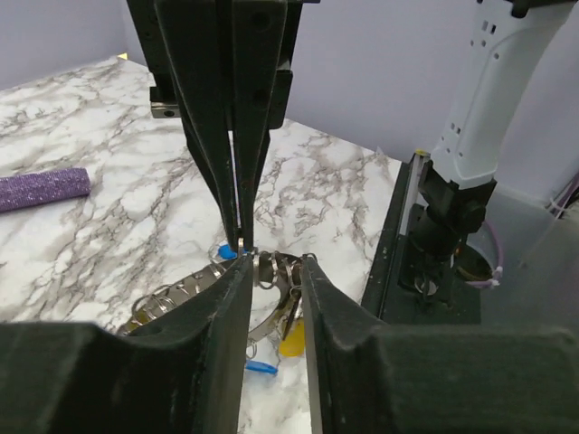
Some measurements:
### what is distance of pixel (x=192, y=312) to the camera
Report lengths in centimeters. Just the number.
8.8

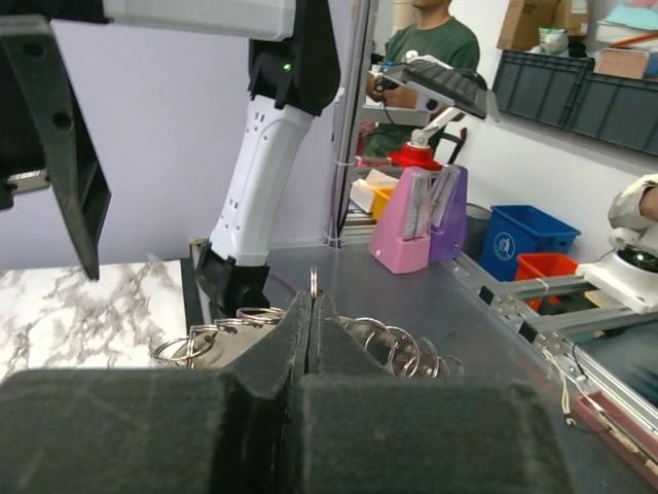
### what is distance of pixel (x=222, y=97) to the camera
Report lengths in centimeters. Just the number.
69.5

